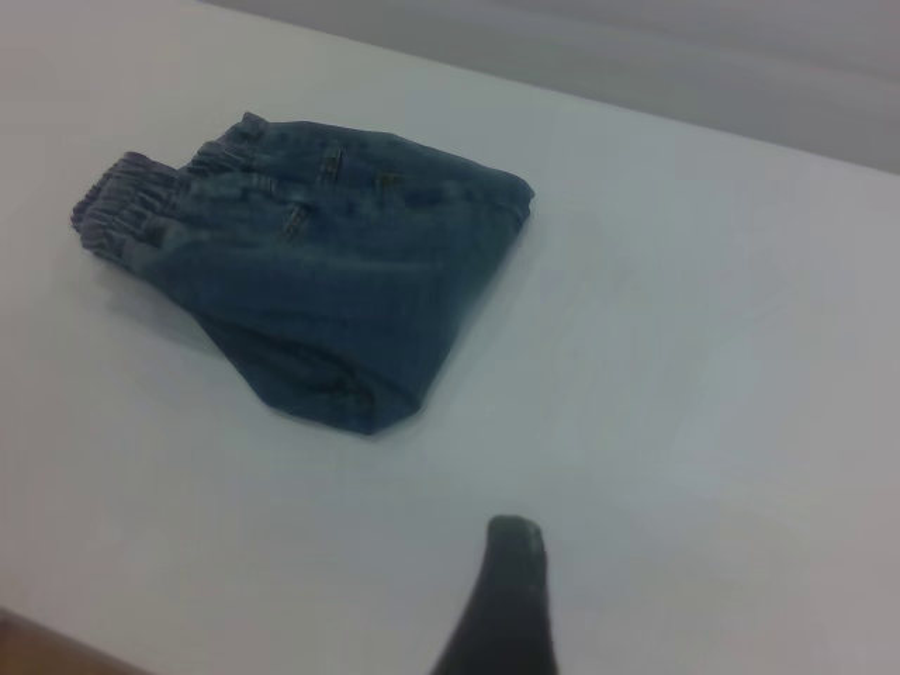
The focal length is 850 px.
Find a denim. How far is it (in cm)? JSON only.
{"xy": [329, 252], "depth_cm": 57.1}
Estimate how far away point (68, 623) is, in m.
0.454
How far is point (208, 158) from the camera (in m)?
0.635
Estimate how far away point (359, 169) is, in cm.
64.0
